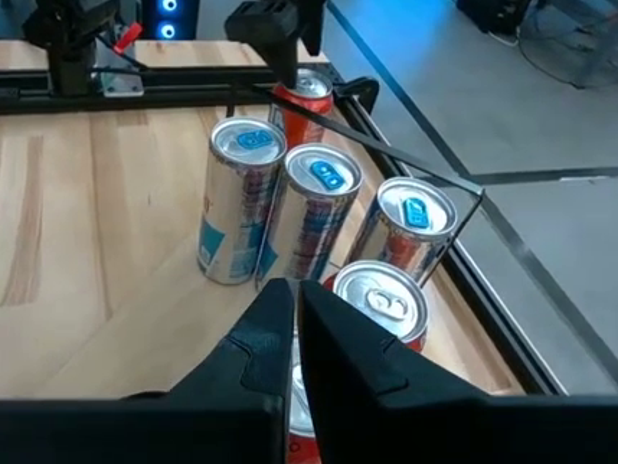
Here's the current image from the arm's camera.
Input: Need depth of the spot at [464, 167] from the camera. [m]
Output: Approximately 2.23m
Input: Need depth of the spot at [417, 128] from the camera. [m]
Output: Approximately 2.38m
Input: Need depth of the spot at [103, 153] from the camera. [m]
Output: Approximately 0.53m
Input: Need depth of the spot at [215, 16] from the camera. [m]
Output: Approximately 2.70m
Input: Need depth of the spot at [509, 56] from the camera. [m]
Output: Approximately 3.18m
Input: Need depth of the spot at [513, 15] from the camera. [m]
Output: Approximately 3.29m
Input: Give the depth of the spot at [404, 382] relative to the camera. [m]
Output: Approximately 0.06m
